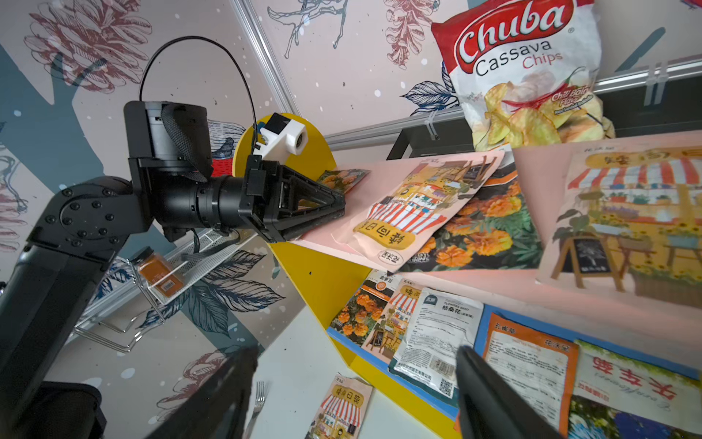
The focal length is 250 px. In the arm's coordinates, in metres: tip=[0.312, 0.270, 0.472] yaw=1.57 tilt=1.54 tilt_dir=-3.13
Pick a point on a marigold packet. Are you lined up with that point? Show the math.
Marigold packet: pixel (391, 231)
Going straight down, the gripper lands at: (392, 433)
Error right in the image ≈ 0.023 m
Error up in the image ≈ 0.153 m
Image right, in the arm's axes = (cos(yaw), sin(yaw)) = (cos(1.57), sin(1.57)) = (0.001, 1.000)
Image up, in the arm's axes = (-sin(yaw), cos(yaw)) = (-1.000, 0.001)
Move = error right · image right + error up · image up = 0.023 · (0.001, 1.000) + 0.153 · (-1.000, 0.001) = (-0.153, 0.023) m
Goal = tip + move = (0.312, 0.270) + (-0.153, 0.023) = (0.159, 0.293) m
Length of the move = √((-0.153)² + 0.023²) = 0.155 m
Lined up (within 0.02 m)? 0.155 ≥ 0.02, so no
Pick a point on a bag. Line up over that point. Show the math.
Bag: pixel (520, 49)
Going straight down, the gripper lands at: (392, 433)
Error right in the image ≈ 0.231 m
Error up in the image ≈ 0.301 m
Image right, in the arm's axes = (cos(yaw), sin(yaw)) = (cos(1.57), sin(1.57)) = (0.001, 1.000)
Image up, in the arm's axes = (-sin(yaw), cos(yaw)) = (-1.000, 0.001)
Move = error right · image right + error up · image up = 0.231 · (0.001, 1.000) + 0.301 · (-1.000, 0.001) = (-0.301, 0.231) m
Goal = tip + move = (0.312, 0.270) + (-0.301, 0.231) = (0.011, 0.501) m
Length of the move = √((-0.301)² + 0.231²) = 0.379 m
Already lined up (within 0.02 m)? 0.379 ≥ 0.02, so no
